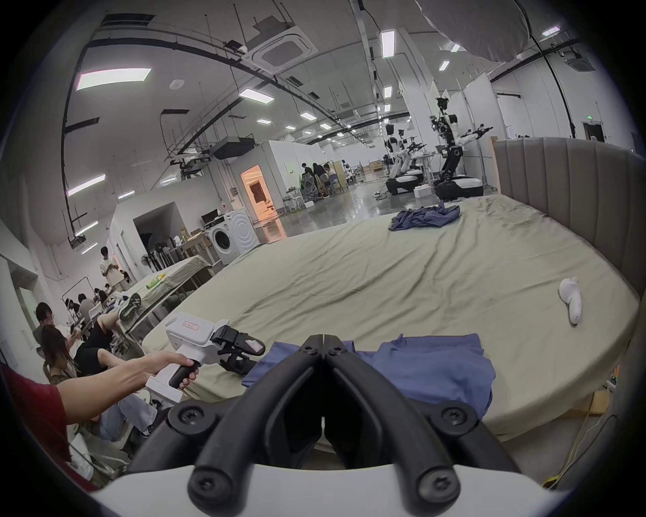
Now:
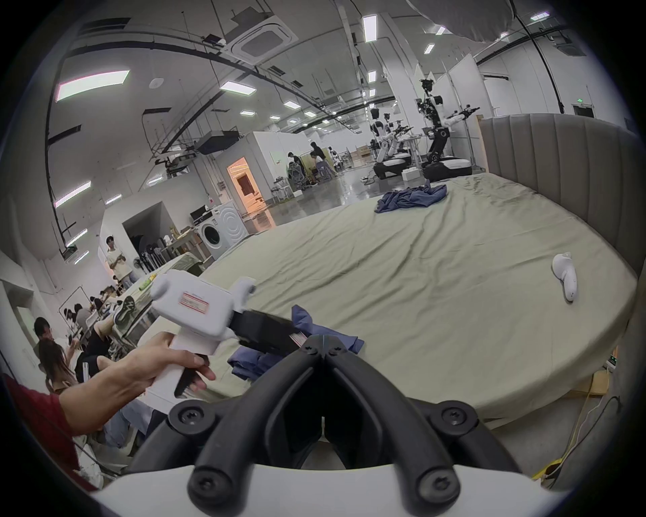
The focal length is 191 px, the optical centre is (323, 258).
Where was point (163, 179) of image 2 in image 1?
[177, 180]
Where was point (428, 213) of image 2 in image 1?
[442, 234]
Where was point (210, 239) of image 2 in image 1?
[220, 244]
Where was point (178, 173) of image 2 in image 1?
[192, 175]
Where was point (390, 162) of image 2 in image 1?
[402, 178]
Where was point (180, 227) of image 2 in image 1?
[191, 229]
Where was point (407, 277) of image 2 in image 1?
[421, 298]
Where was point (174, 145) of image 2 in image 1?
[190, 148]
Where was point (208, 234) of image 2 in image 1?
[218, 238]
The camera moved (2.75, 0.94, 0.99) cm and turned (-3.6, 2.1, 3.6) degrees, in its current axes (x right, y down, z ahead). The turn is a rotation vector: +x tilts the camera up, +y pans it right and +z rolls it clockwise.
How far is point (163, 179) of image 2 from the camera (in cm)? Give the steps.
In image 1: (177, 180)
Lens distortion: too large to triangulate
Depth ~ 526.5 cm
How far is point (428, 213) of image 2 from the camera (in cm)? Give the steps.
In image 1: (442, 234)
Lens distortion: too large to triangulate
Depth ~ 66.5 cm
